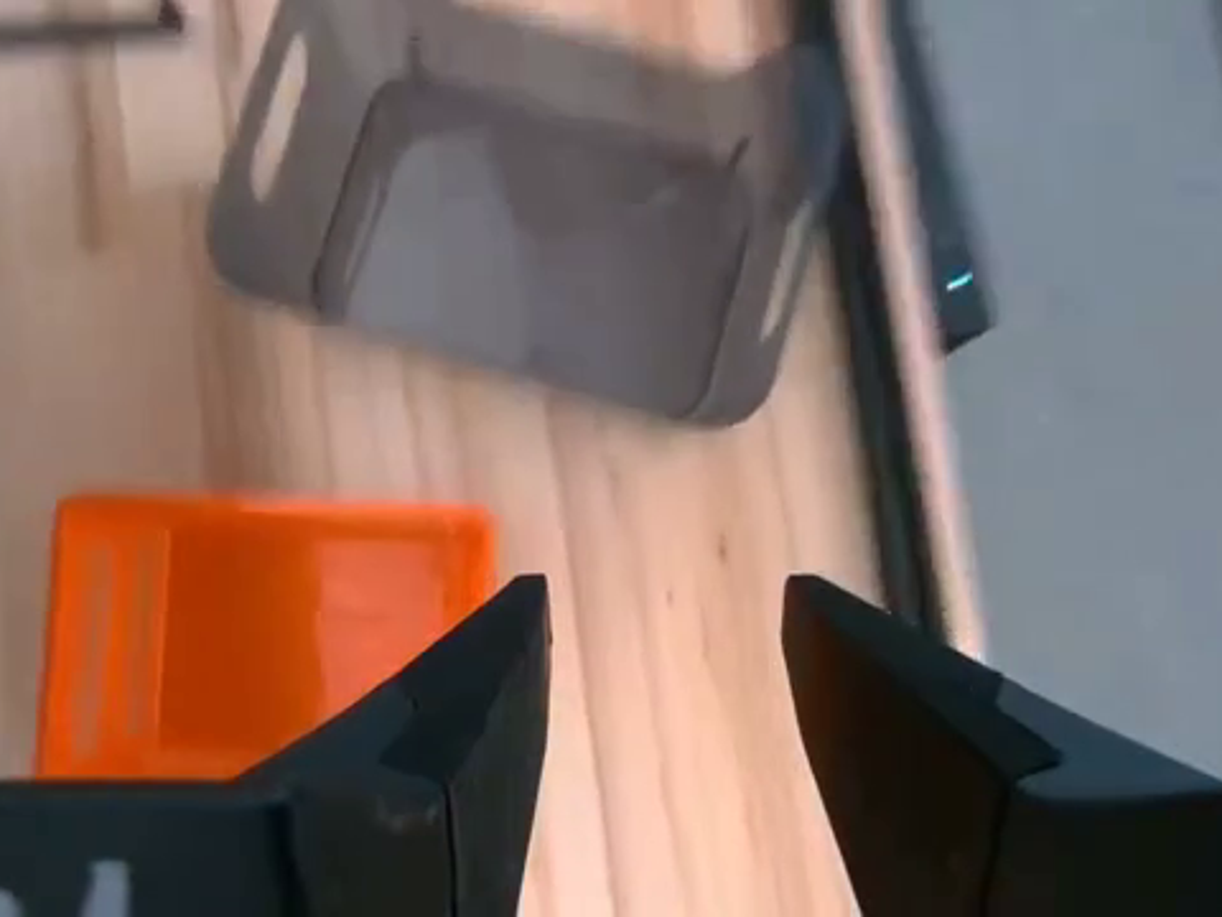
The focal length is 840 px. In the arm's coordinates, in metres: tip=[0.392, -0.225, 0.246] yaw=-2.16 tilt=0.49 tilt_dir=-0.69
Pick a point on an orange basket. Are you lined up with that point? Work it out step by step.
Orange basket: at (250, 635)
Going straight down, the gripper lands at: (592, 582)
Error right in the image ≈ -0.143 m
Error up in the image ≈ -0.022 m
Image right, in the arm's axes = (cos(yaw), sin(yaw)) = (cos(-2.16), sin(-2.16)) = (-0.556, -0.831)
Image up, in the arm's axes = (-sin(yaw), cos(yaw)) = (0.831, -0.556)
Move = error right × image right + error up × image up = -0.143 × (-0.556, -0.831) + (-0.022) × (0.831, -0.556) = (0.061, 0.131) m
Target = tip + move = (0.392, -0.225) + (0.061, 0.131) = (0.453, -0.094) m
Distance to move = √(0.061² + 0.131²) = 0.145 m
Lined up (within 0.02 m)? 0.145 ≥ 0.02, so no
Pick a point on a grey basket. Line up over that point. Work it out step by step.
Grey basket: at (530, 217)
Going straight down, the gripper lands at: (592, 582)
Error right in the image ≈ -0.028 m
Error up in the image ≈ 0.161 m
Image right, in the arm's axes = (cos(yaw), sin(yaw)) = (cos(-2.16), sin(-2.16)) = (-0.556, -0.831)
Image up, in the arm's axes = (-sin(yaw), cos(yaw)) = (0.831, -0.556)
Move = error right × image right + error up × image up = -0.028 × (-0.556, -0.831) + 0.161 × (0.831, -0.556) = (0.149, -0.066) m
Target = tip + move = (0.392, -0.225) + (0.149, -0.066) = (0.541, -0.291) m
Distance to move = √(0.149² + (-0.066)²) = 0.163 m
Lined up before moving (within 0.02 m)? 0.163 ≥ 0.02, so no
